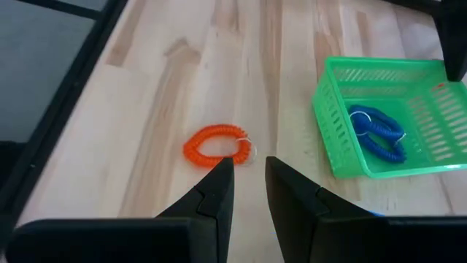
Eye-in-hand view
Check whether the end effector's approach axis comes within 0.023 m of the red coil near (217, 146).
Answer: no
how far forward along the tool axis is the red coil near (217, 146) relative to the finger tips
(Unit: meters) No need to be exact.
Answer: 0.10 m
